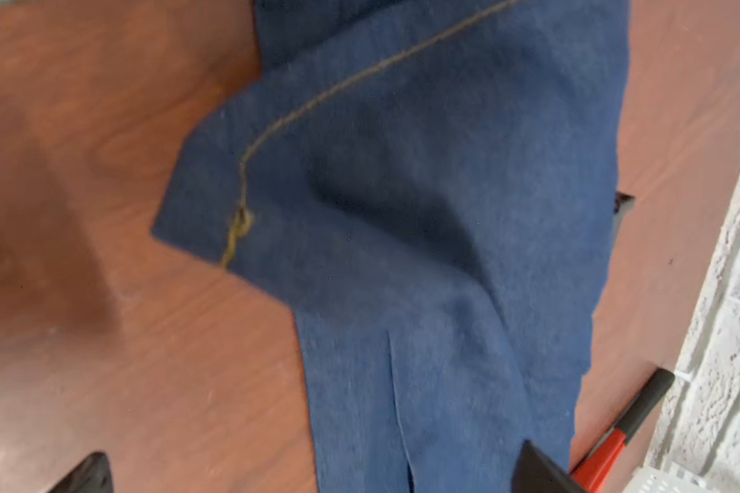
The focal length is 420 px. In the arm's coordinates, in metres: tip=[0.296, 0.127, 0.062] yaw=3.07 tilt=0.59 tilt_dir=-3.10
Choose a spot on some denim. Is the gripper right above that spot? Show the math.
Denim: pixel (426, 203)
Where the gripper would land: (221, 347)
Error right in the picture ≈ 0.060 m
Error up in the picture ≈ 0.040 m
Picture right, in the arm's axes = (cos(yaw), sin(yaw)) = (cos(3.07), sin(3.07)) = (-0.997, 0.072)
Picture up, in the arm's axes = (-sin(yaw), cos(yaw)) = (-0.072, -0.997)
Move = error right × picture right + error up × picture up = 0.060 × (-0.997, 0.072) + 0.040 × (-0.072, -0.997) = (-0.063, -0.036) m
New position = tip + move = (0.296, 0.127) + (-0.063, -0.036) = (0.233, 0.091) m
Length of the move = √((-0.063)² + (-0.036)²) = 0.073 m
Lined up (within 0.02 m)? 0.073 ≥ 0.02, so no
